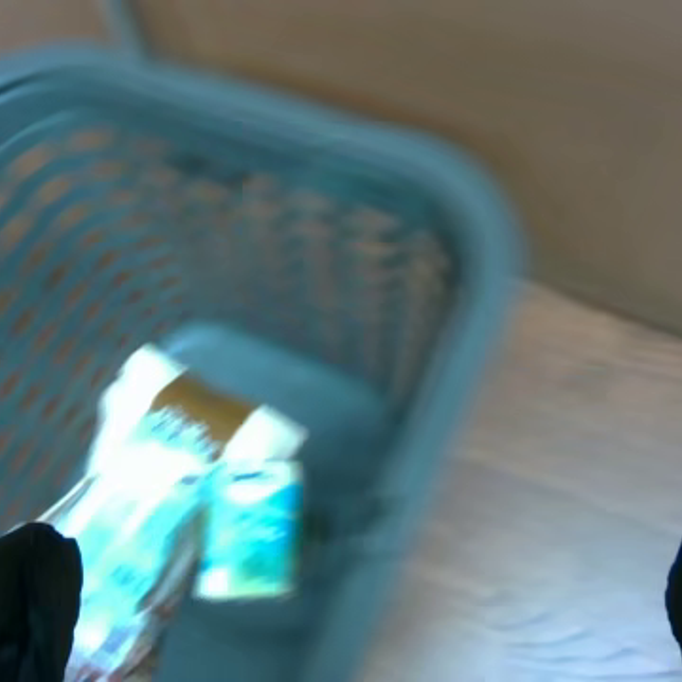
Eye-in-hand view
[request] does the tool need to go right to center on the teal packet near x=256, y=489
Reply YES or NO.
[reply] NO.
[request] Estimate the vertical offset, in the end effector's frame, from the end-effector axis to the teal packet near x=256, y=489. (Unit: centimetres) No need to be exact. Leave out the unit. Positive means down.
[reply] 16
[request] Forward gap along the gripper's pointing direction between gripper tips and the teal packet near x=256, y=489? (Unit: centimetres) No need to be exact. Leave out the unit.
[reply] 21
